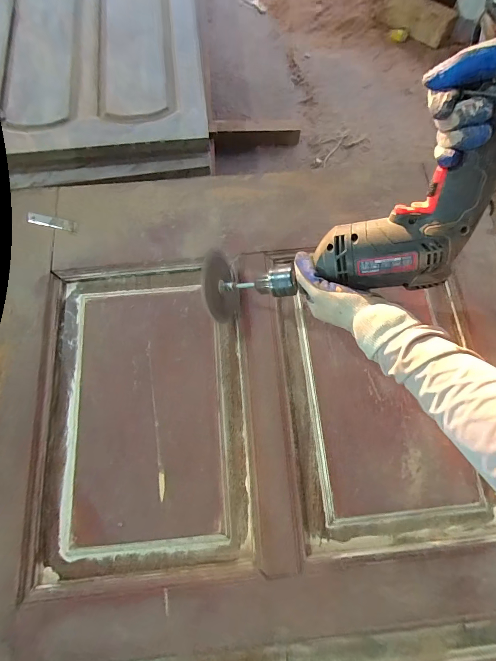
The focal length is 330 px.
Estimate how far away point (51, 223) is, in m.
0.563
